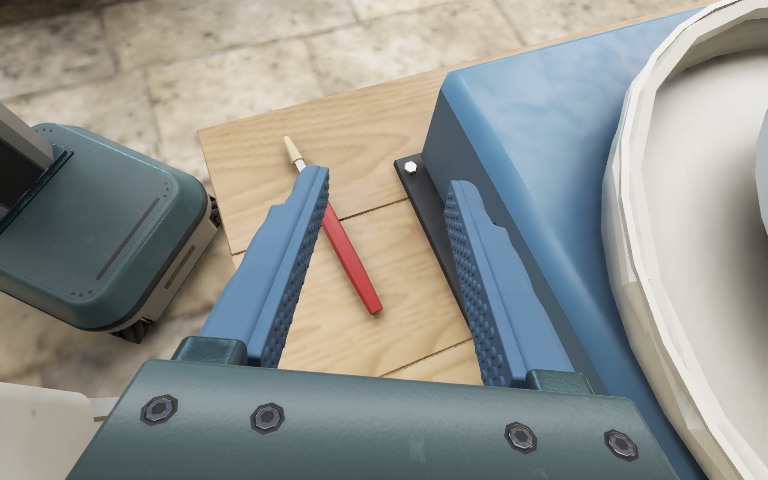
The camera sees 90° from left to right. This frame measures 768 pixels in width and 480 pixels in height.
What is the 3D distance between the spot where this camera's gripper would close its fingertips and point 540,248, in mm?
119

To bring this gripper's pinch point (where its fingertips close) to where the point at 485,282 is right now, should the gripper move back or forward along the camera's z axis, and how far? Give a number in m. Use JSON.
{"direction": "back", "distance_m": 0.062}

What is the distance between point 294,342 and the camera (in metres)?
0.312

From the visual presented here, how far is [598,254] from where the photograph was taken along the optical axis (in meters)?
0.228

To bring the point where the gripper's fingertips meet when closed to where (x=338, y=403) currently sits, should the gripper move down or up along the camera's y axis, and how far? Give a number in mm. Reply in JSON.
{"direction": "down", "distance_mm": 46}

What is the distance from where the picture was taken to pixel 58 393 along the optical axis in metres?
0.539

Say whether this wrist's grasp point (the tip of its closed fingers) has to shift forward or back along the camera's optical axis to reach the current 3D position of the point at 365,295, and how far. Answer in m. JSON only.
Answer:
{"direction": "forward", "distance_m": 0.150}

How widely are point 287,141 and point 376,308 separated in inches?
7.12

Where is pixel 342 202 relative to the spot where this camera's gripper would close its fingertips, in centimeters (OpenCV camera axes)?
(-4.1, -1.4, 19.5)

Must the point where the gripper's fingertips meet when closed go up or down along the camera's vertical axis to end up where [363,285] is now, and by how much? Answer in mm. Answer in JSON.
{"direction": "down", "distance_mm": 59}

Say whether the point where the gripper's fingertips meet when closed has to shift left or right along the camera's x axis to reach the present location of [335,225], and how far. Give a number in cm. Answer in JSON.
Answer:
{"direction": "left", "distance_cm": 4.4}

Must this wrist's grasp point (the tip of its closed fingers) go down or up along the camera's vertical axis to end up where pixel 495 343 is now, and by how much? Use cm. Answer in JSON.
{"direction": "down", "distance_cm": 4.6}

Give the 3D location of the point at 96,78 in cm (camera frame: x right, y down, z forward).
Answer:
(-108.2, -60.8, 145.4)

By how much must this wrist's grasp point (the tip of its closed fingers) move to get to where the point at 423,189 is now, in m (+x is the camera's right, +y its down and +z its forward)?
(0.035, -0.026, 0.197)

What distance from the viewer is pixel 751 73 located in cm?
29.1

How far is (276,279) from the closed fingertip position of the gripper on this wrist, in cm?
8.2

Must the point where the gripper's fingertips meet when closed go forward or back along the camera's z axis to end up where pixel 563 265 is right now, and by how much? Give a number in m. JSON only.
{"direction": "forward", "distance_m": 0.060}

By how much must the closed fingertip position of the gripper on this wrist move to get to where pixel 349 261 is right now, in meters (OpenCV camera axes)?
(-0.031, 0.039, 0.158)

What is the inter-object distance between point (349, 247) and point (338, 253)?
11 mm
